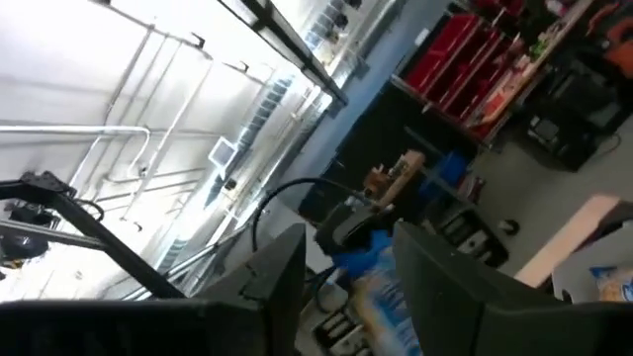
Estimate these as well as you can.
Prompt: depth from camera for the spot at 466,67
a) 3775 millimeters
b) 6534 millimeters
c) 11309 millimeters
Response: a)

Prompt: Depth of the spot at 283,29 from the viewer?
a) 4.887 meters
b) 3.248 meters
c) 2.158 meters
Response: c)

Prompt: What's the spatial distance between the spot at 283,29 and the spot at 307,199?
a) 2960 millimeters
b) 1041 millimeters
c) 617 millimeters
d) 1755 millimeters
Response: a)

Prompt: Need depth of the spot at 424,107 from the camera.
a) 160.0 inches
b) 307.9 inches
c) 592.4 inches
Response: a)

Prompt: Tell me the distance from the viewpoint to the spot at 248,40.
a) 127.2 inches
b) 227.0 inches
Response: a)

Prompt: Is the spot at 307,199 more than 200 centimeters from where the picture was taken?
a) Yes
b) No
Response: a)

